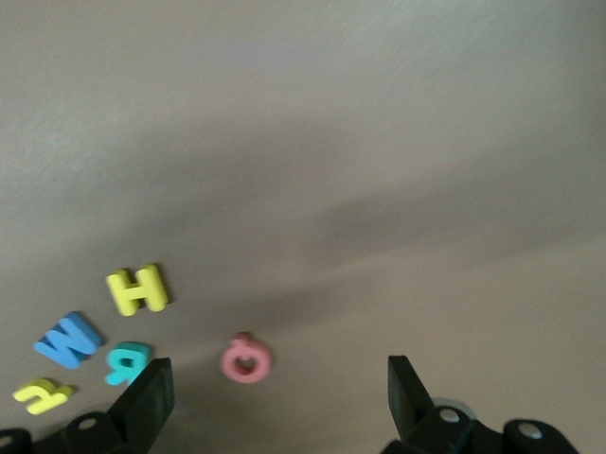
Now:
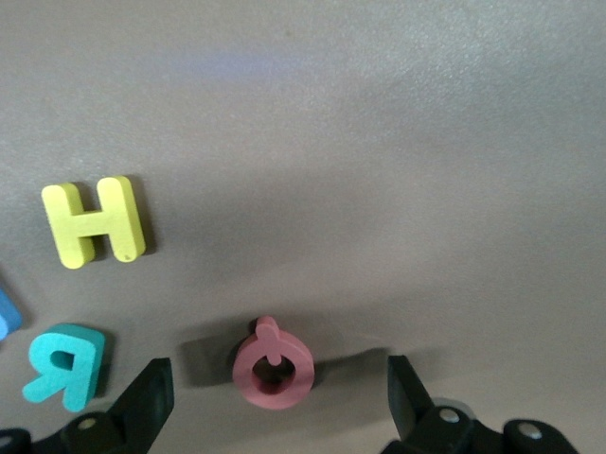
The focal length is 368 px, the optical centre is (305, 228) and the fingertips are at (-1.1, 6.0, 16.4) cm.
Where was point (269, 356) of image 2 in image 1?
[242, 355]
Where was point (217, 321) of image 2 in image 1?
[212, 335]
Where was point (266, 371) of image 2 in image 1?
[242, 363]
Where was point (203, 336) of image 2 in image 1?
[204, 345]
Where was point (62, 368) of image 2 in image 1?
[127, 367]
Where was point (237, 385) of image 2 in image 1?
[224, 371]
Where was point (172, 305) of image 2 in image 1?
[185, 330]
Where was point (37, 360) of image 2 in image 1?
[112, 363]
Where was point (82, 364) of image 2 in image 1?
[138, 364]
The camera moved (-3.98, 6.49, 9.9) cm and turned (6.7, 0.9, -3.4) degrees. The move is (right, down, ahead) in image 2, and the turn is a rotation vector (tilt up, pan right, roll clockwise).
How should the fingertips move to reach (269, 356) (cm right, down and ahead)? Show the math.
Match in image 1: (242, 355)
Lens distortion: small
With the camera's turn undone = (242, 355) rotated by (-6.7, -0.9, 3.4) degrees = (224, 401)
Disparity in x = 224 - 269 = -45 px
Pixels from centre = 224 - 305 = -81 px
Depth = (focal length * move right - pixels from centre * move ahead) / disparity = (368 * (-3.98) - (-81) * 9.9) / (-45) = (-1464.64 - (-801.9)) / (-45) = -662.74 / (-45) = 14.7 cm
Right of the camera = (x - centre x) * depth / focal length = (269 - 305) * 14.7 / 368 = -1.4 cm
Down from the camera = (y - centre y) * depth / focal length = (356 - 228) * 14.7 / 368 = 5.1 cm
Offset = (right, down, depth) - fingertips = (-1.4, 5.1, 14.7) - (-1.1, 6.0, 16.4) = (-0.3, -0.9, -1.7) cm
Would the fingertips close on that exact spot? maybe
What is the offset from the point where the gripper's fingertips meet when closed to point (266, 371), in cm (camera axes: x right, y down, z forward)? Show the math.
Match in image 1: (242, 363)
Lens distortion: small
With the camera's turn undone = (242, 363) rotated by (-6.7, -0.9, 3.4) degrees = (223, 410)
Disparity in x = 223 - 266 = -43 px
Pixels from centre = 223 - 305 = -82 px
Depth = (focal length * move right - pixels from centre * move ahead) / disparity = (368 * (-3.98) - (-82) * 9.9) / (-43) = (-1464.64 - (-811.8)) / (-43) = -652.84 / (-43) = 15.2 cm
Right of the camera = (x - centre x) * depth / focal length = (266 - 305) * 15.2 / 368 = -1.6 cm
Down from the camera = (y - centre y) * depth / focal length = (371 - 228) * 15.2 / 368 = 5.9 cm
Offset = (right, down, depth) - fingertips = (-1.6, 5.9, 15.2) - (-1.1, 6.0, 16.4) = (-0.5, -0.1, -1.2) cm
Would the fingertips close on that exact spot? yes
